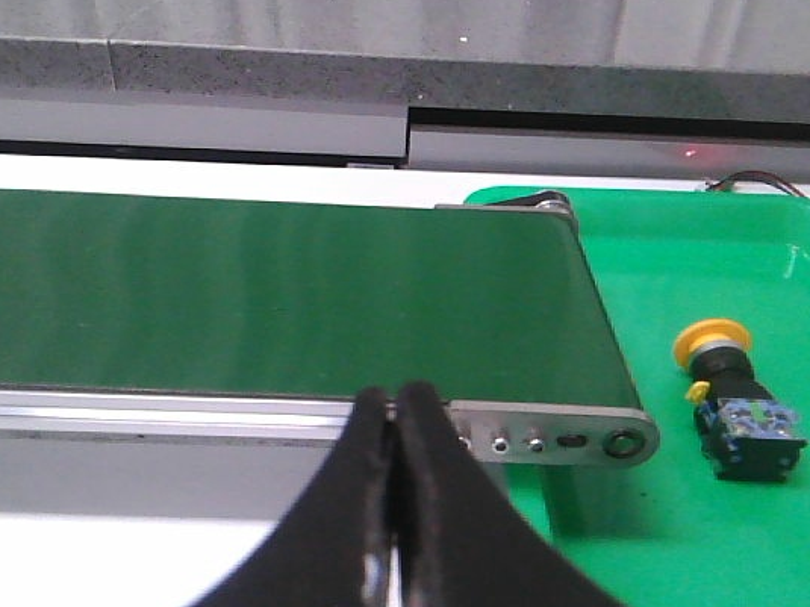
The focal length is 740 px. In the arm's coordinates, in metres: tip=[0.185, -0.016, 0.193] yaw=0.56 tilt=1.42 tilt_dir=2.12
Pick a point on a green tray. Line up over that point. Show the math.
Green tray: at (762, 501)
Going straight down, the gripper lands: below the picture
Error right in the picture ≈ 0.162 m
Error up in the picture ≈ 0.150 m
Picture right, in the arm's axes = (cos(yaw), sin(yaw)) = (cos(0.56), sin(0.56)) = (0.847, 0.531)
Picture up, in the arm's axes = (-sin(yaw), cos(yaw)) = (-0.531, 0.847)
Move = error right × picture right + error up × picture up = 0.162 × (0.847, 0.531) + 0.150 × (-0.531, 0.847) = (0.058, 0.213) m
Target = tip + move = (0.185, -0.016) + (0.058, 0.213) = (0.243, 0.197) m
Distance to move = √(0.058² + 0.213²) = 0.221 m
Lined up before moving (within 0.02 m)? 0.221 ≥ 0.02, so no
